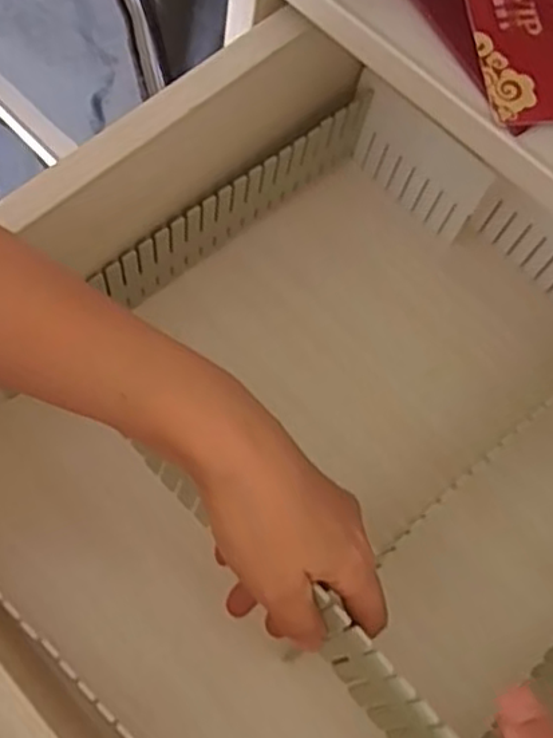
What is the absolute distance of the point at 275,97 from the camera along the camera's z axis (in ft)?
1.49

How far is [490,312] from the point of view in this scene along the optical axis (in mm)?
558

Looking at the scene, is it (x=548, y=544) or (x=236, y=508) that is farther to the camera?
(x=548, y=544)

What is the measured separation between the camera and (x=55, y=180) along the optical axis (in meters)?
0.37

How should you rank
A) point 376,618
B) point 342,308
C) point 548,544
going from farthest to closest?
point 342,308 > point 548,544 > point 376,618

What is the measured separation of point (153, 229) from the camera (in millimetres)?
465

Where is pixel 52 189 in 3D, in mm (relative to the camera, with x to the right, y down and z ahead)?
(-108, -87, 367)

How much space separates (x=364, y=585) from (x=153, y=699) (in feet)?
0.56

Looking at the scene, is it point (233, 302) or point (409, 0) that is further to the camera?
point (233, 302)

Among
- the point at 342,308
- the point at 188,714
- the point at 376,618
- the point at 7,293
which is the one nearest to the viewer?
the point at 7,293

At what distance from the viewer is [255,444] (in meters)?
0.30

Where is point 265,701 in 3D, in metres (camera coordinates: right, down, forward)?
(-0.007, 0.187, 0.457)

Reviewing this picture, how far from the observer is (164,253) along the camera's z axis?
0.50 metres

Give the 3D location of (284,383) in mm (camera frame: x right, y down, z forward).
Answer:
(5, 10, 552)

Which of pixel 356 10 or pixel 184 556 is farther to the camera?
pixel 184 556

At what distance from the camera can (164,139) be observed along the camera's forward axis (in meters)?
0.40

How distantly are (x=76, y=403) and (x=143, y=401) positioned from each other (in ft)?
0.08

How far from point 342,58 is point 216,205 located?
0.12m

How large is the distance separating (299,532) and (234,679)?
0.18m

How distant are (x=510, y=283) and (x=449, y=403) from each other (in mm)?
102

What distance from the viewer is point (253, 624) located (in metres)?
0.46

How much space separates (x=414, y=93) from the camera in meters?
0.38

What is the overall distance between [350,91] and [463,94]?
15.4cm
